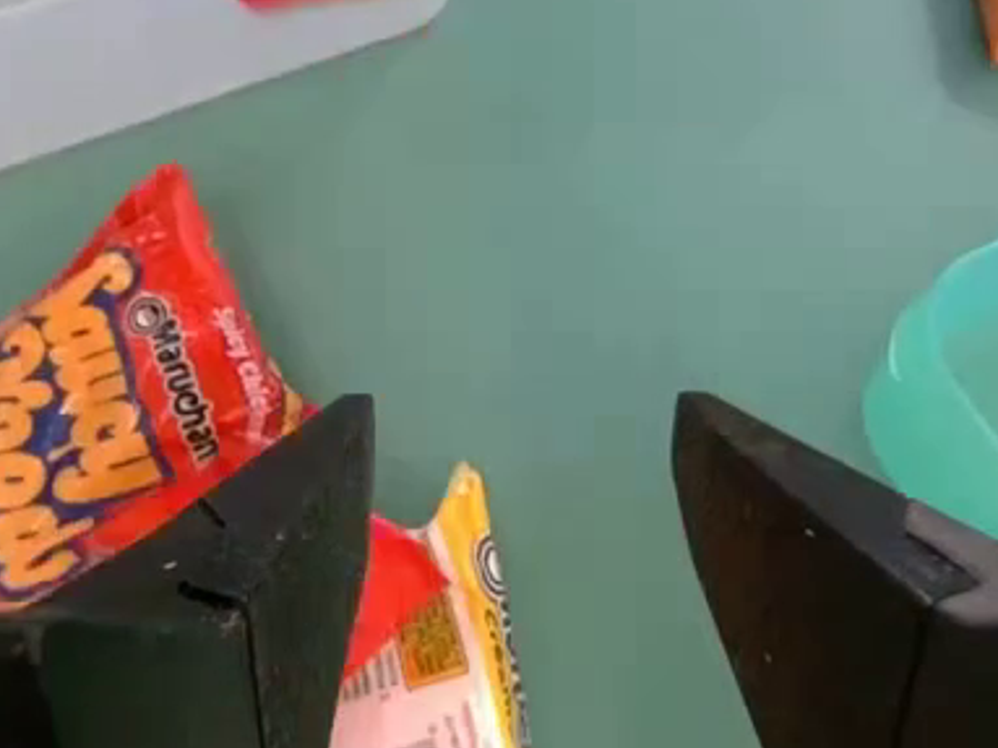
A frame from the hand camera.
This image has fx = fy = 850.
Would the gripper's fingertips be past the orange-red packet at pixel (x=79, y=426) after a 4 in push forward?
Answer: yes
In this image, should the gripper shift left or right to narrow the gap between itself and the orange-red packet?
Answer: left
